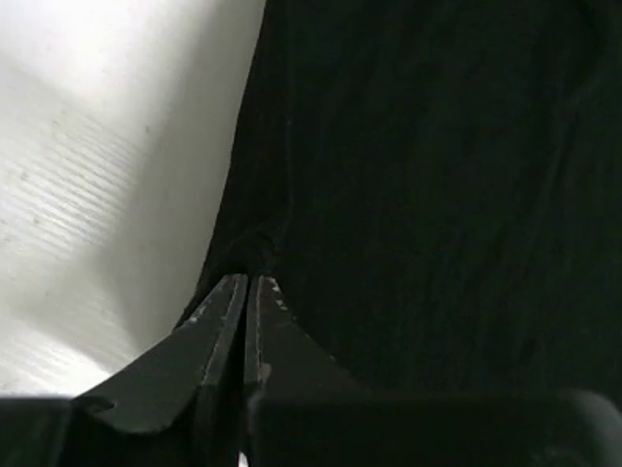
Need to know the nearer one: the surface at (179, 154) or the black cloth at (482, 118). the surface at (179, 154)
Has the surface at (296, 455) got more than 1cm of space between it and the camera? yes
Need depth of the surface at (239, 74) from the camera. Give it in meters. approx. 0.238m
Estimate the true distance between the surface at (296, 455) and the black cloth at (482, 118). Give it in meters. approx. 0.312m
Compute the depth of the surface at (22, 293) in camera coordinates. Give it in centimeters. approx. 18.8cm
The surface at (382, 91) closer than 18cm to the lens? no
